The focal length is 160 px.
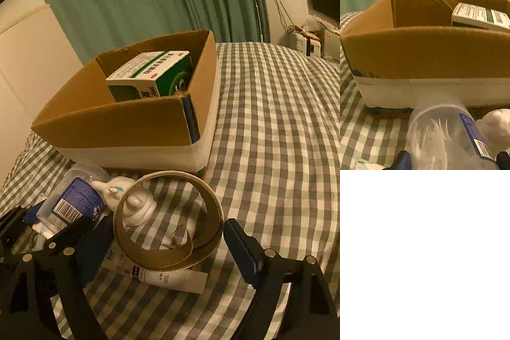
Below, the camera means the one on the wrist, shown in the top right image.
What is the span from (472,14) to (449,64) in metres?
0.099

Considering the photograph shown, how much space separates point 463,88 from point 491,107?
0.166 feet

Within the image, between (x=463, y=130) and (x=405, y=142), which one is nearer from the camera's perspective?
(x=463, y=130)

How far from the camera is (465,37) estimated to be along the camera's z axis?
111 mm

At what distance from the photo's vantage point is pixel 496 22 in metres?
0.169

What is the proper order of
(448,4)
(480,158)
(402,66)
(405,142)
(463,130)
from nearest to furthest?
(480,158) → (463,130) → (402,66) → (405,142) → (448,4)

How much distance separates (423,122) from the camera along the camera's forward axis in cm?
12.0

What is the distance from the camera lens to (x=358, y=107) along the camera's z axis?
19.2 centimetres

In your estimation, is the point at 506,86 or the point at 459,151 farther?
the point at 506,86

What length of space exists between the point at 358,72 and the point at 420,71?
56 millimetres

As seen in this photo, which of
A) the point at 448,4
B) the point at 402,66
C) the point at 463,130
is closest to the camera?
the point at 463,130

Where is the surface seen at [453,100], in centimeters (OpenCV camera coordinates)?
(2.5, 1.4, 14.1)

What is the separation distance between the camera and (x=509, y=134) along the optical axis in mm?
112

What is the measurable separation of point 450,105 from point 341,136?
0.413 feet

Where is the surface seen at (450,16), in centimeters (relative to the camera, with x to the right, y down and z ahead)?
(4.1, -12.7, 27.1)

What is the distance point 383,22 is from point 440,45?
14.6 cm

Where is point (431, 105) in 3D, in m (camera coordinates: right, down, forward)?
(0.006, 0.017, 0.134)

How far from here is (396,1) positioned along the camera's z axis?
251 millimetres

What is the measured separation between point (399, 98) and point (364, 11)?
108 mm

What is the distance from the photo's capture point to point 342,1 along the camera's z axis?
0.731 m

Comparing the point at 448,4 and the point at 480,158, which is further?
the point at 448,4

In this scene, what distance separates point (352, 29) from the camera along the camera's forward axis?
131 millimetres

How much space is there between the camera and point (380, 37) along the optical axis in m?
0.111
